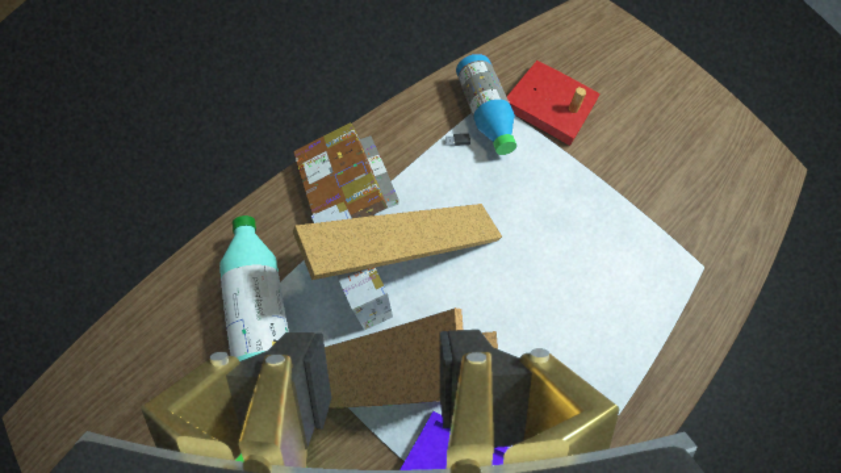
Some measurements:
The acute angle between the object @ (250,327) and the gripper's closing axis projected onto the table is 76 deg.
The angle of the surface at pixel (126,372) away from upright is 90 deg.
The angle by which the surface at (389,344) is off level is 49 deg.
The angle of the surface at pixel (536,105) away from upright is 90 deg.
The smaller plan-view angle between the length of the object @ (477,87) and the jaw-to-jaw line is 80 deg.
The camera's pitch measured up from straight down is 24 deg.
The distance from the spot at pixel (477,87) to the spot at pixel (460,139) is 80 mm.
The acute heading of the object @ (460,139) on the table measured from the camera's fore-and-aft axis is 83 deg.
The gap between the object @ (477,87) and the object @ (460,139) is 14 mm.
